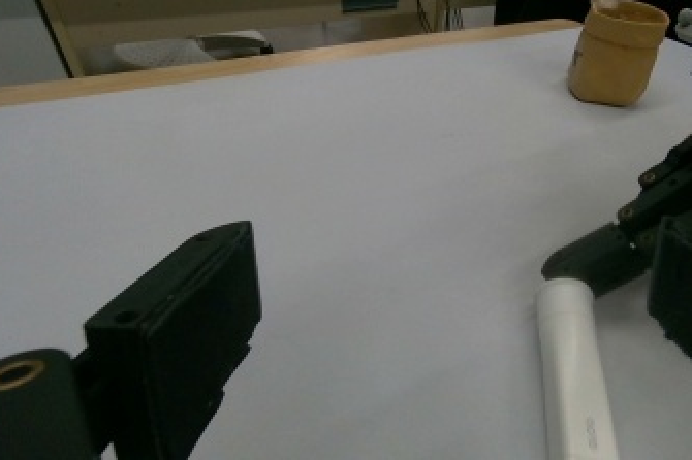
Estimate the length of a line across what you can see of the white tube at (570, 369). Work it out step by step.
Actual span ~ 2.2 cm
Opposite edges: (544, 372), (601, 367)
Apparent span = sqrt((601 - 544)**2 + (372 - 367)**2) = 57 px
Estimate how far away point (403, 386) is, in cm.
18.5
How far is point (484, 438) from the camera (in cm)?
17.1
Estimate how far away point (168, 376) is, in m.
0.06
